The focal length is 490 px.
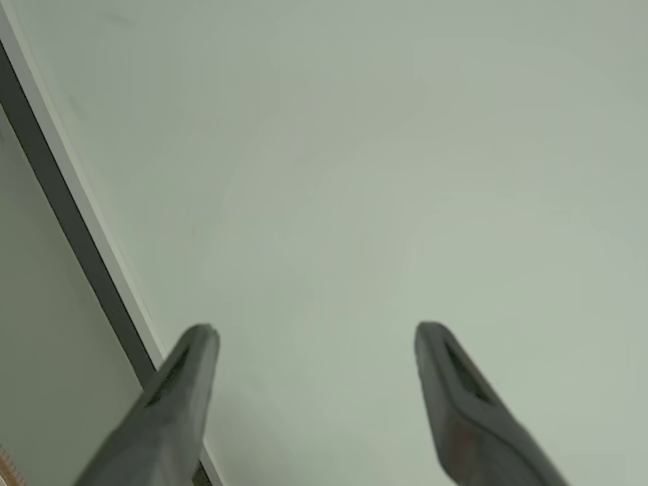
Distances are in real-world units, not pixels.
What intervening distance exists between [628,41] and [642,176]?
0.531 feet

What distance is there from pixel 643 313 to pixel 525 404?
22.7 cm

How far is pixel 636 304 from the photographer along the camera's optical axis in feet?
2.274

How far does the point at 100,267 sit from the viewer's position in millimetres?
736

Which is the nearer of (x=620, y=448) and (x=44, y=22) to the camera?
(x=44, y=22)

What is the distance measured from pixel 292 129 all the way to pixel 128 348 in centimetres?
47.0

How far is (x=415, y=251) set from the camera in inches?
27.07

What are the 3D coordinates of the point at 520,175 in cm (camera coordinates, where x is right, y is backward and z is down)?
(24.6, -63.3, -8.3)

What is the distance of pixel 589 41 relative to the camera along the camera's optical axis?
0.564 metres

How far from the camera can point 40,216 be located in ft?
2.229

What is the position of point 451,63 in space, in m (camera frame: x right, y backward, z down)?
(0.144, -0.584, -0.203)

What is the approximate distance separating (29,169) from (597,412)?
0.947 meters

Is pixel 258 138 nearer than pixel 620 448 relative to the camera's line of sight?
Yes

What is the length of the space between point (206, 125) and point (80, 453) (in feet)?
1.649

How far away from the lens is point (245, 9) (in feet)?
1.886

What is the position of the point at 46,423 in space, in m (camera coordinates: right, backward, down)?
(-0.377, -0.620, 0.244)

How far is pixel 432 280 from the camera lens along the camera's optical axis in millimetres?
705

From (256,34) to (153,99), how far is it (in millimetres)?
154

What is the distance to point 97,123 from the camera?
0.644 m

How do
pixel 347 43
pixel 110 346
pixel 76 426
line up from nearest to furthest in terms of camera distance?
pixel 347 43, pixel 76 426, pixel 110 346

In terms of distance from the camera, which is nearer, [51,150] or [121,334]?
[51,150]

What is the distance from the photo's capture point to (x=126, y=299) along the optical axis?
0.754 m

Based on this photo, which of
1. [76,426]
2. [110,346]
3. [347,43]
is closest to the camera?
[347,43]
